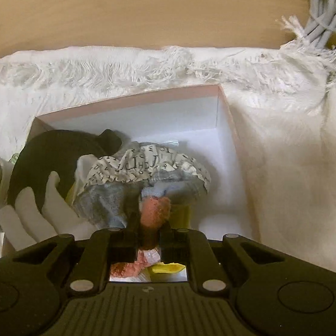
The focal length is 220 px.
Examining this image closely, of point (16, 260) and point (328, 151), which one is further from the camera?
point (328, 151)

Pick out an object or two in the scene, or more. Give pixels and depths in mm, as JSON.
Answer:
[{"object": "pink box", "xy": [223, 104], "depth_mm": 198}]

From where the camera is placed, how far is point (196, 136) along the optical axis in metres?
0.251

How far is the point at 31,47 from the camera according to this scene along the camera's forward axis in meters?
0.253

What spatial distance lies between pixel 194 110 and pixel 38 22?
23.7 cm

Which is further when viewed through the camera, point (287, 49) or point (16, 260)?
point (287, 49)

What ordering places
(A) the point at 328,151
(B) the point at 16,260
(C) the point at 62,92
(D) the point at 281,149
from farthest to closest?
(C) the point at 62,92 → (D) the point at 281,149 → (A) the point at 328,151 → (B) the point at 16,260

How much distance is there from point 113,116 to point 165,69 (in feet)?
0.272

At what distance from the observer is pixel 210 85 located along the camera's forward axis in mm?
198

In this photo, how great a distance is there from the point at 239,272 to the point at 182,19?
249 mm

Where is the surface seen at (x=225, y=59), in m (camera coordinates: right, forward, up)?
(0.066, 0.228, 0.120)

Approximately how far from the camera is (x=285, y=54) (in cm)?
19.7

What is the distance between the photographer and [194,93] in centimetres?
20.5

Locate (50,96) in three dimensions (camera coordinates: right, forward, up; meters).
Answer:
(-0.150, 0.256, 0.093)

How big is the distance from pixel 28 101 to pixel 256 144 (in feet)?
0.952

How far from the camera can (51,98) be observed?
0.257 metres

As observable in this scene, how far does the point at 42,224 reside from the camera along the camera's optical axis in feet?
0.512

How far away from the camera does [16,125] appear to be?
0.267 metres
